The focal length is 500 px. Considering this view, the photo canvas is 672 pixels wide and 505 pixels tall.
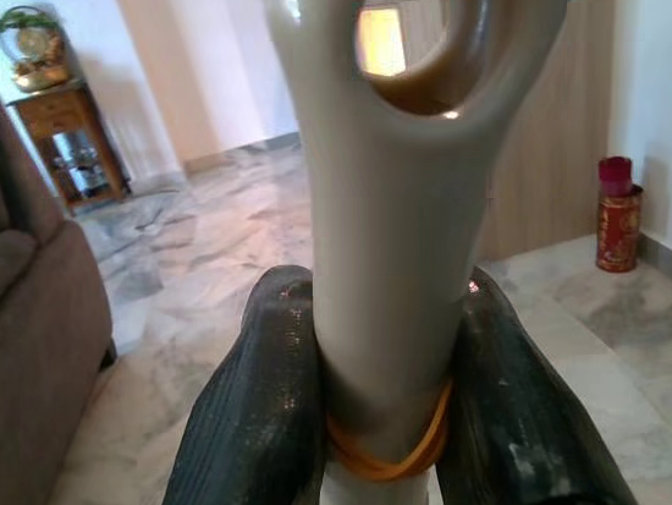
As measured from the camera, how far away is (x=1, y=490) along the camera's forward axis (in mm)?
881

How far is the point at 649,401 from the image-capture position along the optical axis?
1021mm

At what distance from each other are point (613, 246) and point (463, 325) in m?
1.490

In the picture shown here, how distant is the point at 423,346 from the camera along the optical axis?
0.205ft

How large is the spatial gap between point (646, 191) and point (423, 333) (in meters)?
1.535

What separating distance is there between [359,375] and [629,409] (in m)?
1.166

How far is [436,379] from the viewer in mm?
67

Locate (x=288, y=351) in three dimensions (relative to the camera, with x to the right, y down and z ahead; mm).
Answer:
(-6, 13, 64)

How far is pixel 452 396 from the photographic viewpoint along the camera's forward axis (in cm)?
6.8

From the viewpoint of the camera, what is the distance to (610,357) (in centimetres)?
113.9

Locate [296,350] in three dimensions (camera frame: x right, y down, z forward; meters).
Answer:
(-0.005, 0.013, 0.065)

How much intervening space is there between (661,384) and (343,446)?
1.221m

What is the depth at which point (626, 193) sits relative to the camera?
1298 mm

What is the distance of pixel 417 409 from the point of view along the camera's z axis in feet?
0.223

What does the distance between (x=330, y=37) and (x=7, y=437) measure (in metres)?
1.103

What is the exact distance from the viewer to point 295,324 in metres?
0.069

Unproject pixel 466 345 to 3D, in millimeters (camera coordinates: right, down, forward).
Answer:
(18, 13, 69)
